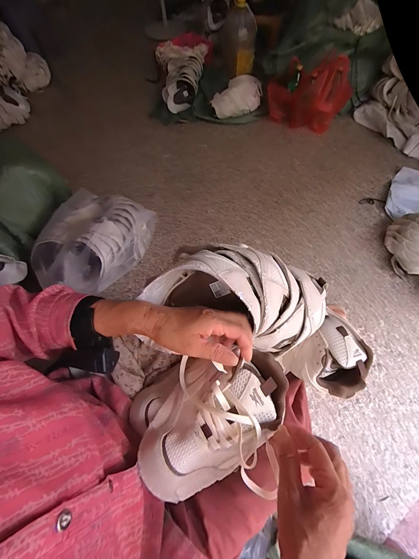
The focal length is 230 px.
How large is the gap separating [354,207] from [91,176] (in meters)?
1.406

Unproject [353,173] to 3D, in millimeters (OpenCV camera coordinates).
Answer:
(697, -512, 1131)

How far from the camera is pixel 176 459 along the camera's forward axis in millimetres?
282

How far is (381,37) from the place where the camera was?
115.4cm

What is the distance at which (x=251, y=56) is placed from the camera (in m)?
1.326

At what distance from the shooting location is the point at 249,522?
0.318 m

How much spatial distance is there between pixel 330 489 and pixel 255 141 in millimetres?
1355

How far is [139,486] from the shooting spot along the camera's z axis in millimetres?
273

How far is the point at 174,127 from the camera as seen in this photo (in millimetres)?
1268

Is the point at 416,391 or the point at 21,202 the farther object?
the point at 21,202

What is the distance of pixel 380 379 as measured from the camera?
73.9 cm

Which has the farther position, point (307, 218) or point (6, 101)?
point (6, 101)

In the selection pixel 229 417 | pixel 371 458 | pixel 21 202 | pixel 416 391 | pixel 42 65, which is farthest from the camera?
pixel 42 65

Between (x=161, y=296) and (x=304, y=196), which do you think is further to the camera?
(x=304, y=196)

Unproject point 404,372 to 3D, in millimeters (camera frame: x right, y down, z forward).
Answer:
(626, 298, 751)

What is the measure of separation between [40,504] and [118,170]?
4.862 ft

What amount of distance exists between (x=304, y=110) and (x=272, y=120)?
0.534 feet

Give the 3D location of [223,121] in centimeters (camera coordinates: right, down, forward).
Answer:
(7.9, -86.7, 128.9)

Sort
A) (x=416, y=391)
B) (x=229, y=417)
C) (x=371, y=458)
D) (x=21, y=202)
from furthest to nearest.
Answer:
(x=21, y=202), (x=416, y=391), (x=371, y=458), (x=229, y=417)

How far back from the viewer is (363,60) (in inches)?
48.61

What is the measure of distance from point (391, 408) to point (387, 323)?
0.897ft

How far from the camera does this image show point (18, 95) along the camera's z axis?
4.046 ft

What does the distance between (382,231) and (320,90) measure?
0.771m
